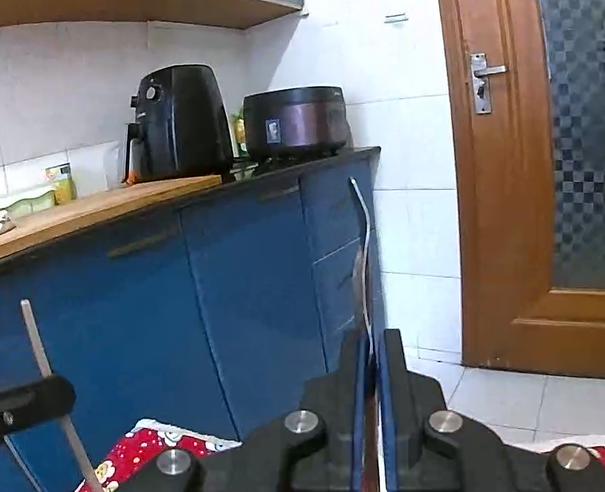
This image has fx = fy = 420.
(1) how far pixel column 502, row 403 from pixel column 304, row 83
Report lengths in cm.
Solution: 130 centimetres.
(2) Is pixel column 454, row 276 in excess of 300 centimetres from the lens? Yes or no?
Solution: No.
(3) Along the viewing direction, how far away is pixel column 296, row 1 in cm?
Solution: 129 centimetres.
